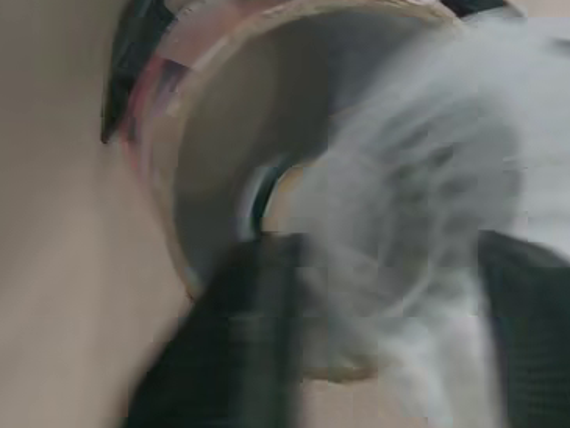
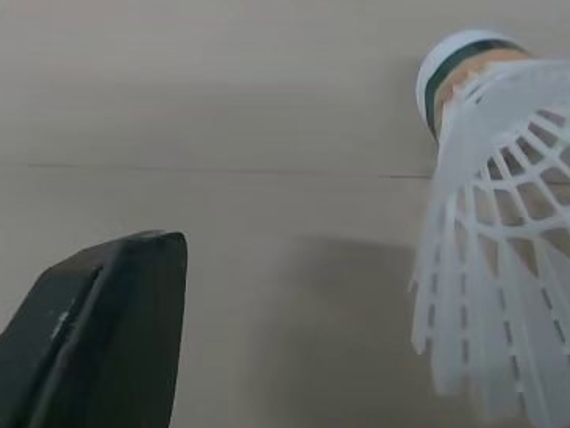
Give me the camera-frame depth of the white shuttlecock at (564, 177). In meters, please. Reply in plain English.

Somewhere near 0.127 m.

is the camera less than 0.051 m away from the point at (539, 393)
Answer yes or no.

No.

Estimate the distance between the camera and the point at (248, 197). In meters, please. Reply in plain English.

The depth is 0.139 m.

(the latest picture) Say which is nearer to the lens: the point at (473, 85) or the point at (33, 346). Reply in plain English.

I'd say the point at (33, 346).

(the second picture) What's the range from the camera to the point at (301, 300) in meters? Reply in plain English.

It's about 0.117 m away.

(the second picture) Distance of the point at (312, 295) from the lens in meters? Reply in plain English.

I'd estimate 0.118 m.

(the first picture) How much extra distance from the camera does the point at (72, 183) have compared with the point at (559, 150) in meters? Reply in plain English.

Depth difference is 0.102 m.

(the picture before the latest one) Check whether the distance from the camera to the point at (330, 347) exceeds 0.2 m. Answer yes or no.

No.

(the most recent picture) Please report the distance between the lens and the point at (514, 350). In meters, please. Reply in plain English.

Maybe 0.104 m.

